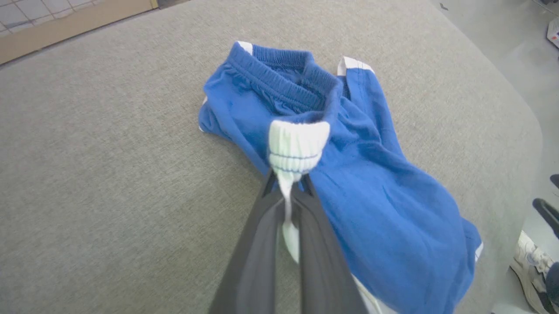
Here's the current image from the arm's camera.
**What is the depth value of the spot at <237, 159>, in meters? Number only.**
0.17

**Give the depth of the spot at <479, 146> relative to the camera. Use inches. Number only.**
10

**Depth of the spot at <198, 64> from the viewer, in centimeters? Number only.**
20

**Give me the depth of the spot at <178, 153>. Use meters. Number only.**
0.16

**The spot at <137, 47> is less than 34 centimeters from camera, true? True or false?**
true

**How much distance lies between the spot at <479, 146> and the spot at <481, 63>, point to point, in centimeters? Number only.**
20

